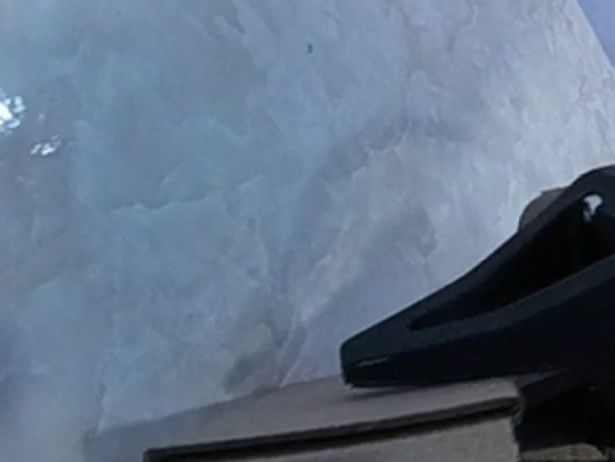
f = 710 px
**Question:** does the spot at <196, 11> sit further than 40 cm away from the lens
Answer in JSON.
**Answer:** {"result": false}

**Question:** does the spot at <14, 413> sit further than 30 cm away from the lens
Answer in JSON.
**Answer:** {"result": false}

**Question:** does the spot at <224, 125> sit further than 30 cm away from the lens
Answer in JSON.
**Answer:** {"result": false}

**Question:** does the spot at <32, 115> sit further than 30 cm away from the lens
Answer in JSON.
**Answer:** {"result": false}

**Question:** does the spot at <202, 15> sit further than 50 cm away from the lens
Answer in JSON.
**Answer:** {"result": false}

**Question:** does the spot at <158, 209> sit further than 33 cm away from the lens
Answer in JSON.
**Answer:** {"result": false}

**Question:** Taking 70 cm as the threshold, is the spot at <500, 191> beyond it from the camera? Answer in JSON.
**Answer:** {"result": false}

